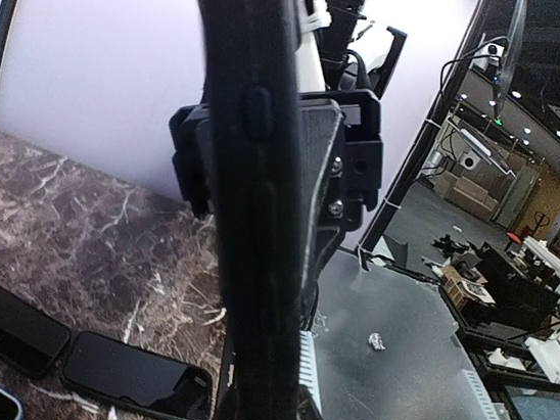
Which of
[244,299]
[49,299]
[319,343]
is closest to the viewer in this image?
[244,299]

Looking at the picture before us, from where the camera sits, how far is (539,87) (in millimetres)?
3995

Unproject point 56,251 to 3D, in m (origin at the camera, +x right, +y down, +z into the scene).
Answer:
(-0.300, 0.056, 0.405)

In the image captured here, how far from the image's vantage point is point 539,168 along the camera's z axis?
4.646 meters

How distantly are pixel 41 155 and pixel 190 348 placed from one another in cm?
52.5

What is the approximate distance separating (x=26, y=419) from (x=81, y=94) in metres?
0.681

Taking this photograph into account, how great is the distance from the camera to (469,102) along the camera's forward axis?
14.648 ft

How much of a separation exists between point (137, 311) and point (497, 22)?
86.3 cm

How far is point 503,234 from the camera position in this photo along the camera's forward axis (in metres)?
5.107

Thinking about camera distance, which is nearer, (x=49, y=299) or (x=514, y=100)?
(x=49, y=299)

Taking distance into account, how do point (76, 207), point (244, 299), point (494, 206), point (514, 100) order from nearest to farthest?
1. point (244, 299)
2. point (76, 207)
3. point (514, 100)
4. point (494, 206)

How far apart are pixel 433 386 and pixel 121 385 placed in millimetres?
464

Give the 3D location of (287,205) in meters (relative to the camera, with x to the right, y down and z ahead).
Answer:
(0.001, -0.001, 0.050)

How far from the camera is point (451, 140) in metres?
0.763

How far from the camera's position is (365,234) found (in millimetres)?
804

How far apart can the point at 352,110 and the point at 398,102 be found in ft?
1.971

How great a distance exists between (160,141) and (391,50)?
50.6 cm

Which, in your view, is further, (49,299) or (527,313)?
(527,313)

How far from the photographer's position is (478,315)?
105.06 inches

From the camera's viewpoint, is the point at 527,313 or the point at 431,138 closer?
the point at 431,138

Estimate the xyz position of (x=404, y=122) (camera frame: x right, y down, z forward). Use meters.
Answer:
(0.265, -0.186, 0.702)

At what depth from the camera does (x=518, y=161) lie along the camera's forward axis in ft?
15.460

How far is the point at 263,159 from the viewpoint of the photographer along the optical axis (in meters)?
0.047
